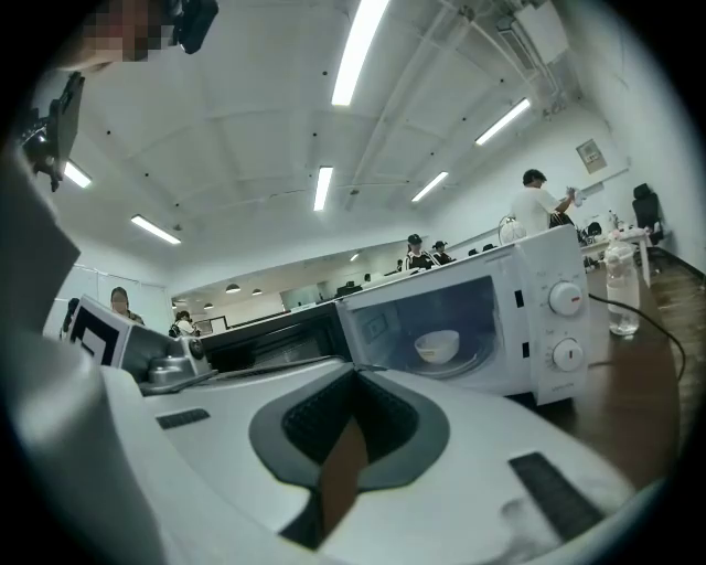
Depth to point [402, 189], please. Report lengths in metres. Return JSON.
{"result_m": 4.05}
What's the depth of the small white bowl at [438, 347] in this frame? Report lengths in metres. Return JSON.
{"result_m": 0.29}
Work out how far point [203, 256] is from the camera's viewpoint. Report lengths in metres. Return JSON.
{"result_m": 3.11}
